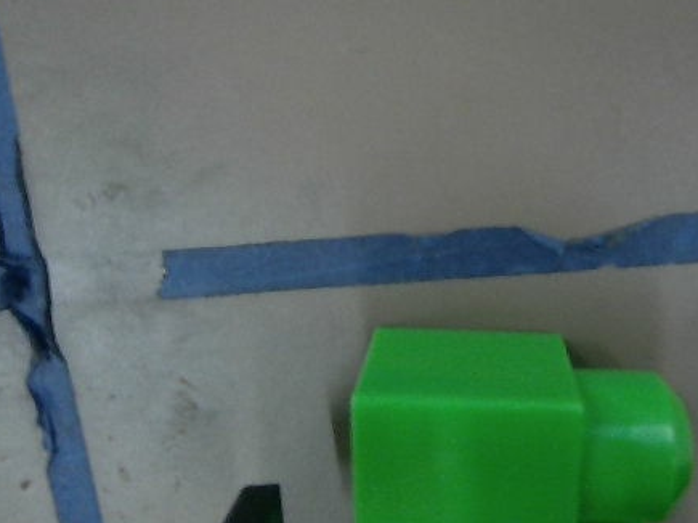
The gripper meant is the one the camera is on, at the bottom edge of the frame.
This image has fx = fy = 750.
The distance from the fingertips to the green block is 1.7 inches.
